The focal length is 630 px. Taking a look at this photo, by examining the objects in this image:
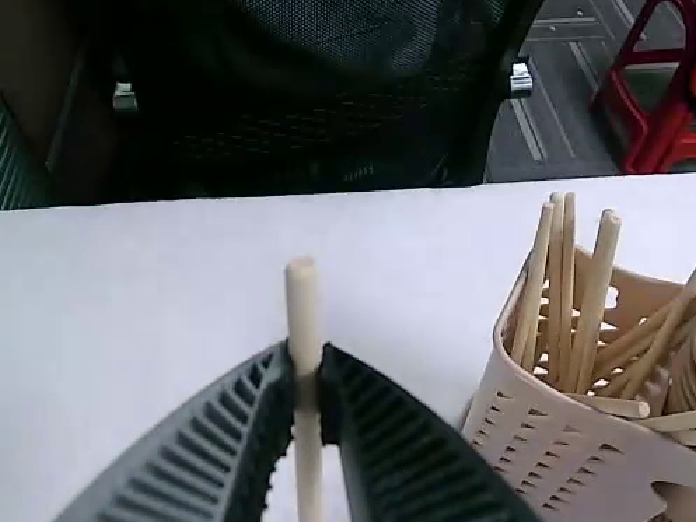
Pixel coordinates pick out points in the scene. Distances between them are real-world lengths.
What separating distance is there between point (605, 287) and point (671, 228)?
0.260m

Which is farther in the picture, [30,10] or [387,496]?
[30,10]

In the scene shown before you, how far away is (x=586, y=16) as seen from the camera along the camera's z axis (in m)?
1.980

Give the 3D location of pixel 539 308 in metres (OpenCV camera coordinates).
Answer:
(0.095, 0.024, 0.316)

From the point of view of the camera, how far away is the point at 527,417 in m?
0.284

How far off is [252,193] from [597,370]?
605 millimetres

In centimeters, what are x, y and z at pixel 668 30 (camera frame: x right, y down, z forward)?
(92.0, -66.4, 182.6)

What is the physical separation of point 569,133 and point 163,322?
1.450 metres

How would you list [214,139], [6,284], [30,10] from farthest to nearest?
1. [30,10]
2. [214,139]
3. [6,284]

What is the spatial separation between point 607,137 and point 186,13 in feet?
4.317

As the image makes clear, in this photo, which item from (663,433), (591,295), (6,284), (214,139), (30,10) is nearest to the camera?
(663,433)

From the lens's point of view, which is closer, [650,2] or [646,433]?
[646,433]

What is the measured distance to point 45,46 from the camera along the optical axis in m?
1.173

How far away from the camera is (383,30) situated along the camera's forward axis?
67.8 cm

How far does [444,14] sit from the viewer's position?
0.680 m

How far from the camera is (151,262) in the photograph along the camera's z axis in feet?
1.571

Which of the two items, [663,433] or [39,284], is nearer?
[663,433]

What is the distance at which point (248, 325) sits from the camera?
447 millimetres

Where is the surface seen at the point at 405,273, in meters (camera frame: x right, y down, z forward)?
(0.043, 0.009, 0.474)

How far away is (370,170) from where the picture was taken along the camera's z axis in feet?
2.786

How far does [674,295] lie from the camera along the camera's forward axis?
11.29 inches

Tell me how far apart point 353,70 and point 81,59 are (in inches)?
33.41

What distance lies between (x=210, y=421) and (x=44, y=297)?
407mm
